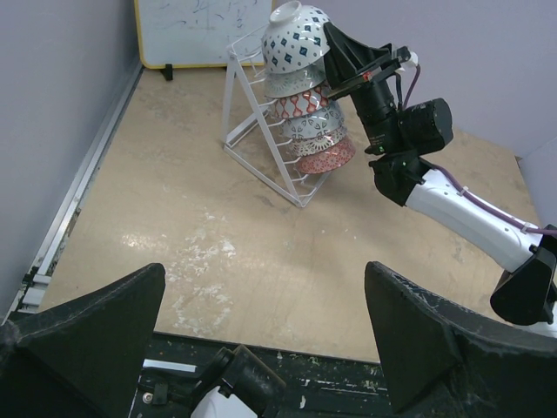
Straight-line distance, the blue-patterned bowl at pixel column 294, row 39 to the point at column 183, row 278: 38.6cm.
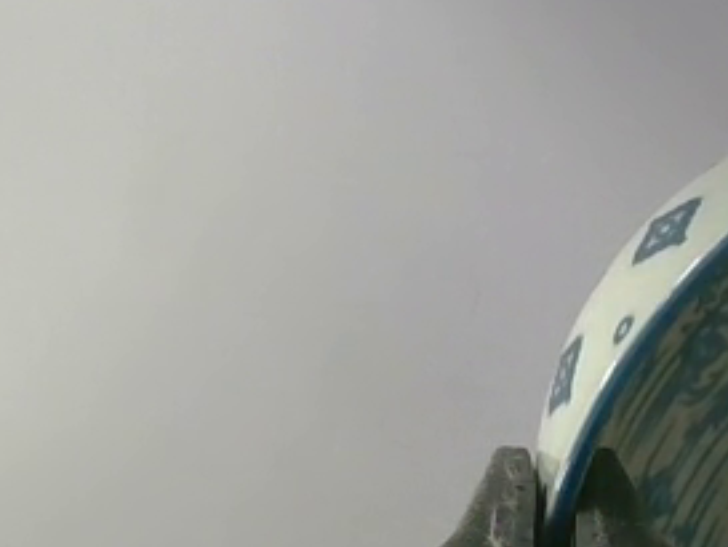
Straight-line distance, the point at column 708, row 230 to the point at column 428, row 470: 40.5cm.
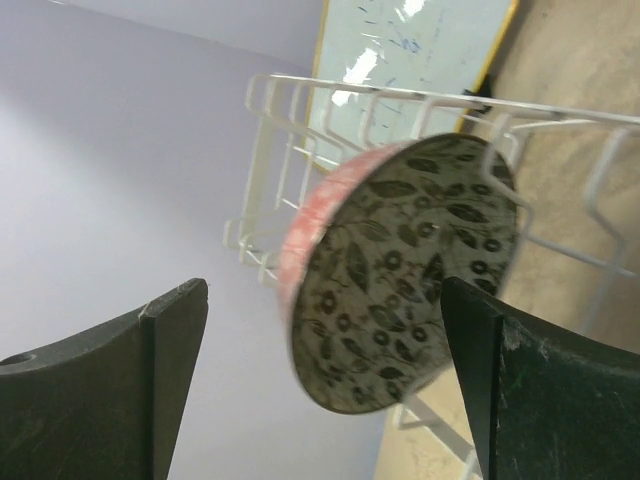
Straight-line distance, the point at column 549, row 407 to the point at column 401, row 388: 10.3cm.
